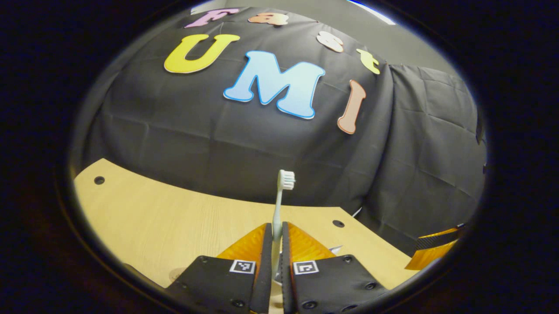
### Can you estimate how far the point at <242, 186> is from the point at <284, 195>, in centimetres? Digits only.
19.9

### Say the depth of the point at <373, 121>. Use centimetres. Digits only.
70.5

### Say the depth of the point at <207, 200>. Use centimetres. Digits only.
40.6

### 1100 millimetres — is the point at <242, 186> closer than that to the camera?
yes

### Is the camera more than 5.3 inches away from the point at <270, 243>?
no

